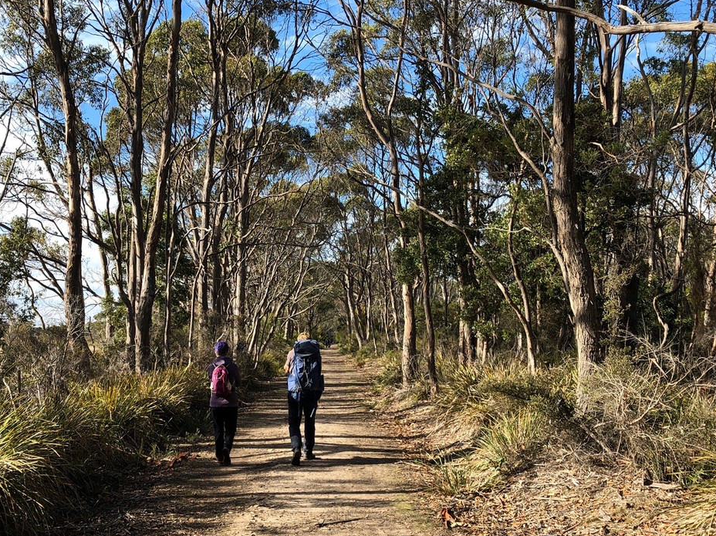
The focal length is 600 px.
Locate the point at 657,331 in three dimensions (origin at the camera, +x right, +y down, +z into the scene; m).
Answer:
(6.55, 1.39, 13.28)

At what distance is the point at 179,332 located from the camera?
2207 cm

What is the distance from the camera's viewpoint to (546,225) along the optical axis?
12.2 meters

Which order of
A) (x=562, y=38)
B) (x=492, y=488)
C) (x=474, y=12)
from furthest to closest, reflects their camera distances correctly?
(x=474, y=12) → (x=562, y=38) → (x=492, y=488)

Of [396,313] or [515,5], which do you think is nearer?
[515,5]

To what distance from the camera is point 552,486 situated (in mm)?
6338

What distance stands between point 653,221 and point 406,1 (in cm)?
725

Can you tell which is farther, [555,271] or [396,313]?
[396,313]

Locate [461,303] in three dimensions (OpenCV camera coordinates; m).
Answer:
(2.86, 0.99, 16.75)

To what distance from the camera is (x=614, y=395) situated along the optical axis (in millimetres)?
6498

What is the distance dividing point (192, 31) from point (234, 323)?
9.93 meters

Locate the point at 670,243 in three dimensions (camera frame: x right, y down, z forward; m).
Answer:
(13.79, -1.08, 26.96)

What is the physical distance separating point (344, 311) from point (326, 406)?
54467mm

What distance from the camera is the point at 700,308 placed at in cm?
1487

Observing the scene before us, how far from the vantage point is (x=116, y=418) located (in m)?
8.13

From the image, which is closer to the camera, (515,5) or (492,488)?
(492,488)

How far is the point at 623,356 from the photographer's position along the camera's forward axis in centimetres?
819

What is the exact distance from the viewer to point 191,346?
16.2 meters

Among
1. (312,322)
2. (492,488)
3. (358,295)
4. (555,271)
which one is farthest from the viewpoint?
(312,322)

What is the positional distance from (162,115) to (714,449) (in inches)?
758

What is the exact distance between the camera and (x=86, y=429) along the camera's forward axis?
278 inches

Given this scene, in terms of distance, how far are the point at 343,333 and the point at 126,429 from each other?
5475 cm

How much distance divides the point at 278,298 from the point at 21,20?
15.1m
